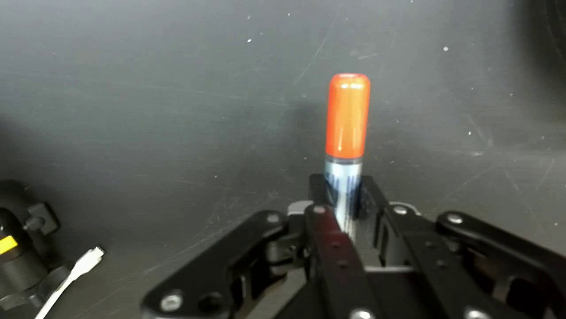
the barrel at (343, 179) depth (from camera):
15.6 cm
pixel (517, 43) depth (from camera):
19.9 cm
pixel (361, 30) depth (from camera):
19.7 cm
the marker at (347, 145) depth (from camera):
15.0 cm
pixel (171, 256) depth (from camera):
25.7 cm
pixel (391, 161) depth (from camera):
22.7 cm
